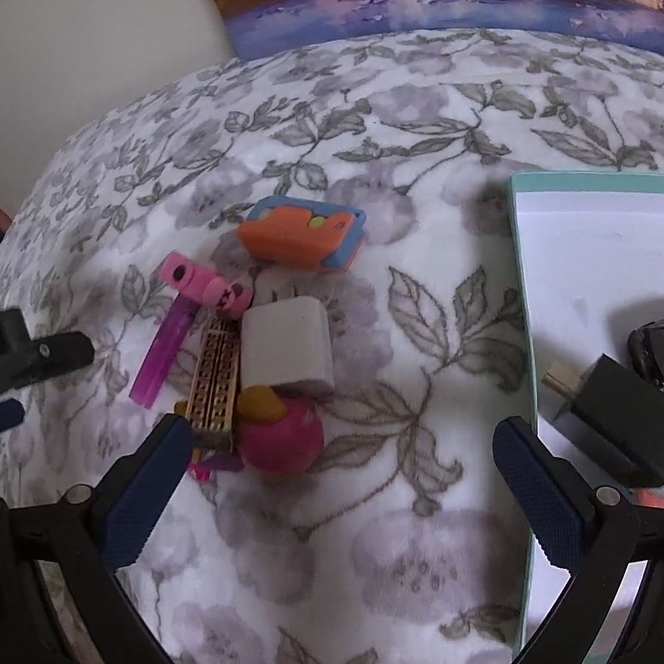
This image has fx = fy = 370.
Prompt: How wide is the white charger at 285,337 from the gripper's point of view (centimetres)? Format: JSON
Response: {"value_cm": 4.2}

